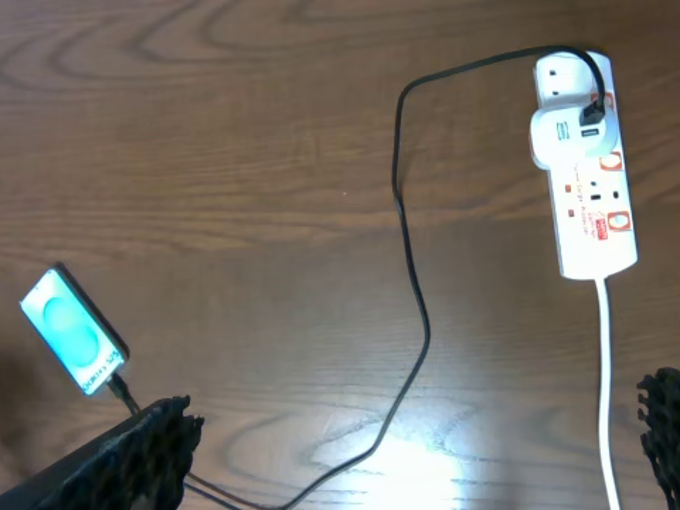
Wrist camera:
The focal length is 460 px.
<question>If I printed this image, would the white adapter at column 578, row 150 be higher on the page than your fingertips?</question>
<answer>Yes.</answer>
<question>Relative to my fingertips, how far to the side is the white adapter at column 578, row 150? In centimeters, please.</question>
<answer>Should be 14.6 centimetres to the right.</answer>
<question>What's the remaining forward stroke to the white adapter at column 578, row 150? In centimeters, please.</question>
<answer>Still 30.9 centimetres.</answer>
